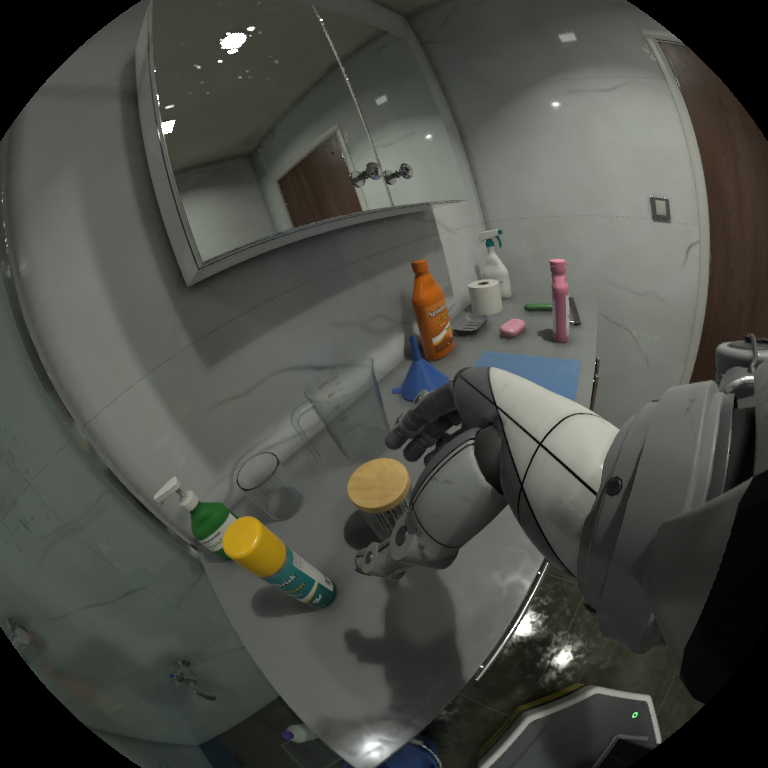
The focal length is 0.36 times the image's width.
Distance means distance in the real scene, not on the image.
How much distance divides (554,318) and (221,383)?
0.732 m

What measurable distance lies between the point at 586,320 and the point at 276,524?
920 millimetres

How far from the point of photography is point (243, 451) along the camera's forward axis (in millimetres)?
460

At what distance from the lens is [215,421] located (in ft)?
1.357

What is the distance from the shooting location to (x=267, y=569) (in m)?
0.189

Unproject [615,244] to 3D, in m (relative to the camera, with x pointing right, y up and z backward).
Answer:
(0.913, 0.550, -0.704)

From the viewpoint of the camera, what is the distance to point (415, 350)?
555mm

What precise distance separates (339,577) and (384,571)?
24.5cm

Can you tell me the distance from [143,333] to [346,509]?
42.1 centimetres

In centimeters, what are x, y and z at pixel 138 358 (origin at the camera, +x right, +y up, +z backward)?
(-37.8, 3.9, -30.0)

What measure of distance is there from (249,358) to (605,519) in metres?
0.504

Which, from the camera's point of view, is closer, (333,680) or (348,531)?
(333,680)

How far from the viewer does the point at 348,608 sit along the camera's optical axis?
24.9cm

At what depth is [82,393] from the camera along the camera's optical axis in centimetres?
23.0

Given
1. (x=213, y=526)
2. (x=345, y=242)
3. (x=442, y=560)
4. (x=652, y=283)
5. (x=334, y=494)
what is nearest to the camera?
(x=442, y=560)

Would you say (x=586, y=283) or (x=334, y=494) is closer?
(x=334, y=494)

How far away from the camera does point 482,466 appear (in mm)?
78

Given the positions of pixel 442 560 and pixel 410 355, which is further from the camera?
pixel 410 355

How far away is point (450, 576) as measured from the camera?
10.11 inches

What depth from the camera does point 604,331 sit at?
93.2 centimetres

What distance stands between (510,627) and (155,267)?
0.731 meters

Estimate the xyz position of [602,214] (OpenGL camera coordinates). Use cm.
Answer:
(84.7, 65.7, -67.3)

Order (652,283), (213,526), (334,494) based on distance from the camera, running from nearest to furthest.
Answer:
1. (213,526)
2. (334,494)
3. (652,283)
